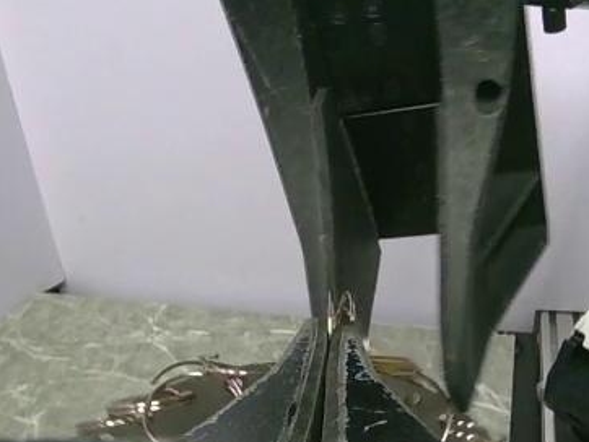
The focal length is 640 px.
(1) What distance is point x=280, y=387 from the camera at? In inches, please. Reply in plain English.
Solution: In camera coordinates, point x=280, y=387 has a depth of 4.0 inches.
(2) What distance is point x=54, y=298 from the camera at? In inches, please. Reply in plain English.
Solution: In camera coordinates, point x=54, y=298 has a depth of 38.1 inches.
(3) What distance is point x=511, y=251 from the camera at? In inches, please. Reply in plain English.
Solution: In camera coordinates, point x=511, y=251 has a depth of 7.5 inches.
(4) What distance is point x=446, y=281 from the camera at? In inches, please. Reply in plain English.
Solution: In camera coordinates, point x=446, y=281 has a depth of 6.2 inches.
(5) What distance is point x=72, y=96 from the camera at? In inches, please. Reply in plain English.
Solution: In camera coordinates, point x=72, y=96 has a depth of 35.1 inches.
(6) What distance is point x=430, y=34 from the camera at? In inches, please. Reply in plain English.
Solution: In camera coordinates, point x=430, y=34 has a depth of 6.9 inches.
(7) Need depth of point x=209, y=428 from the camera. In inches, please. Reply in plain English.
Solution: The estimated depth of point x=209, y=428 from the camera is 3.4 inches.
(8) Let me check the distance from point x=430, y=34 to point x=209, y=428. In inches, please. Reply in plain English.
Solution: Point x=209, y=428 lies at a distance from point x=430, y=34 of about 5.1 inches.
